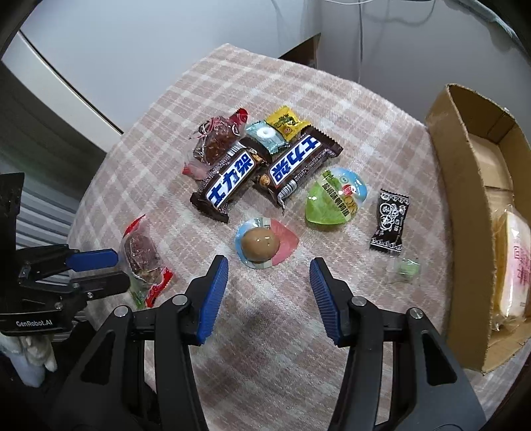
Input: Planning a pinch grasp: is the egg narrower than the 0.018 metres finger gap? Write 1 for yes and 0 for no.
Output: 0
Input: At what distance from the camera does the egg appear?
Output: 0.148 metres.
